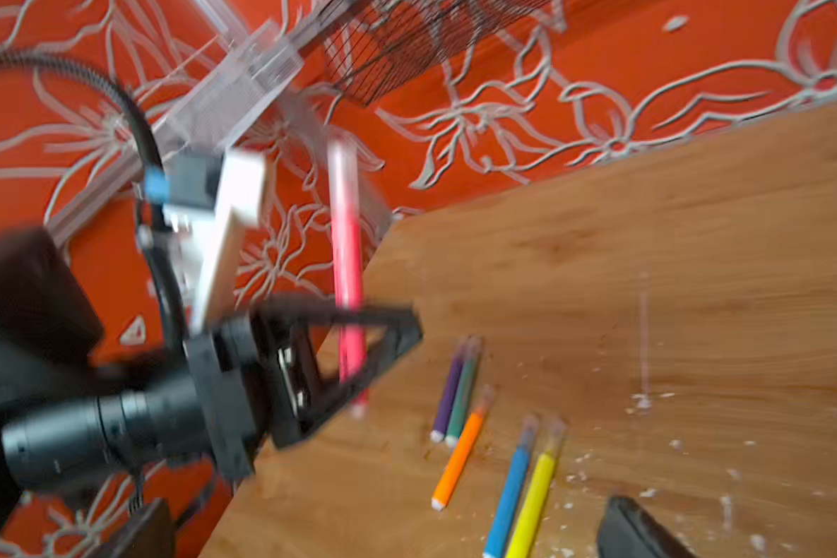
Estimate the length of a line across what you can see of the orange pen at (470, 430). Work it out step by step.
True span ≈ 13.8 cm
Endpoints: (436, 509), (491, 386)
Span in the image = √((491 - 436)² + (509 - 386)²) = 135 px
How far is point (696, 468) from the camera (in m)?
0.37
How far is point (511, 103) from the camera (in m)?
0.74
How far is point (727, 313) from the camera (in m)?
0.43
